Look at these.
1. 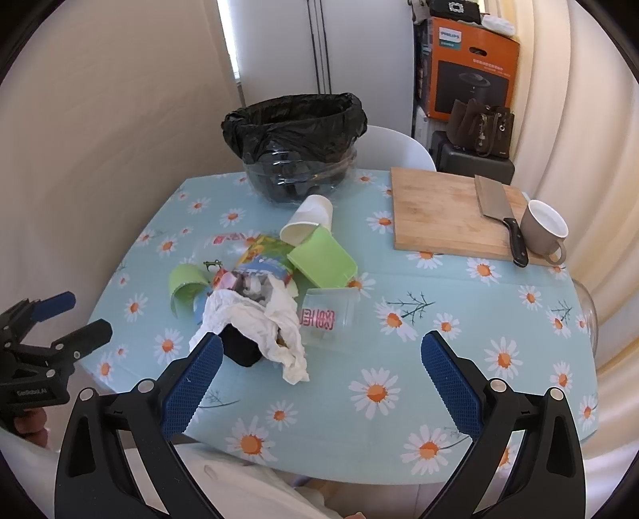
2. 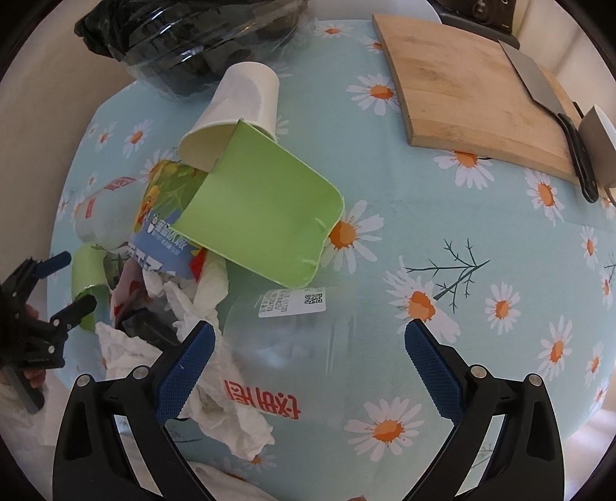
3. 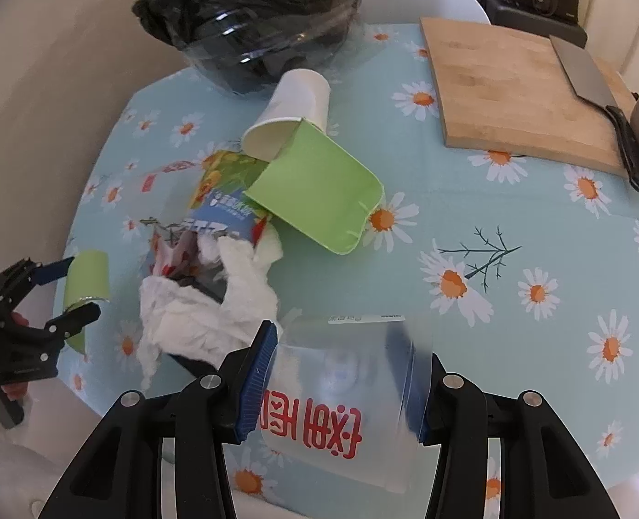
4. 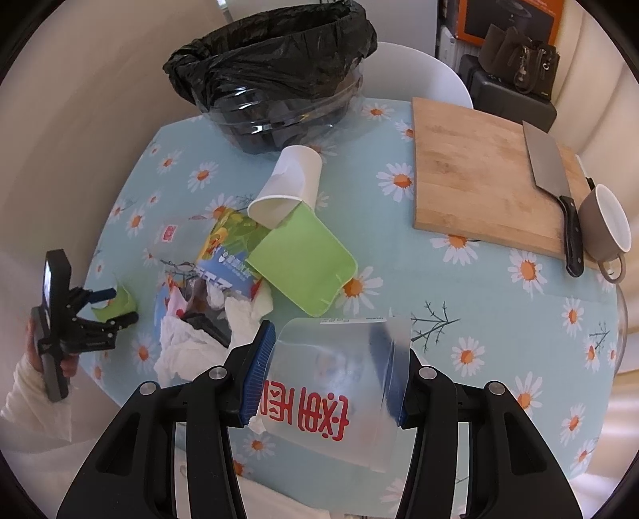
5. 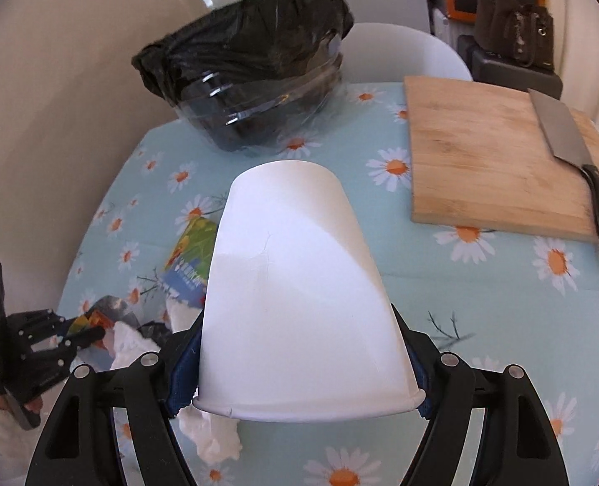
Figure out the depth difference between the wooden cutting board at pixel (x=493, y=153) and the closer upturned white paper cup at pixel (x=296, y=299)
11.4 cm.
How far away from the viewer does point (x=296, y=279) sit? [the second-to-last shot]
21.4 cm.
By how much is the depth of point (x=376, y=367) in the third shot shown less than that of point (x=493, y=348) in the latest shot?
6.2 cm.
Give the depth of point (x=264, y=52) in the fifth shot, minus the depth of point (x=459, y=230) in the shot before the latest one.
-5.6 cm.
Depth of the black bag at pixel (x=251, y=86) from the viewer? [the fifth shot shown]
20.8 cm.
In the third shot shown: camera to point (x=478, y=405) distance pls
6.0 cm.
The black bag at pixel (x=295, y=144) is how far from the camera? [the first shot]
34.0 cm.
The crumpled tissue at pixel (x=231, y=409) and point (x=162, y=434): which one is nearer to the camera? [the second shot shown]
Point (x=162, y=434).
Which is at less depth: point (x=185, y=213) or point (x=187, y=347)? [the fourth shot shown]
Point (x=187, y=347).
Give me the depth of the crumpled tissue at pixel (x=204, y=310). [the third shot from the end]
16.4 cm.
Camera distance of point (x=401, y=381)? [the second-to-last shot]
7.3 cm.
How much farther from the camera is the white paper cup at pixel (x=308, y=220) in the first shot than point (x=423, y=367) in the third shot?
28.5 cm.
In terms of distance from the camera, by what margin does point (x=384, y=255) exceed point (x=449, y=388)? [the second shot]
9.6 cm.
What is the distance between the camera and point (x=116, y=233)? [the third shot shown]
31.3 cm.
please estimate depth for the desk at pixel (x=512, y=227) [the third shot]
19.0 cm.
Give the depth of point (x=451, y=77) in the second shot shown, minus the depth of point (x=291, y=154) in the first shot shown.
-20.7 cm.
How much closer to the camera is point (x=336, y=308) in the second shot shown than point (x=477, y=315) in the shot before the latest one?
5.7 cm.
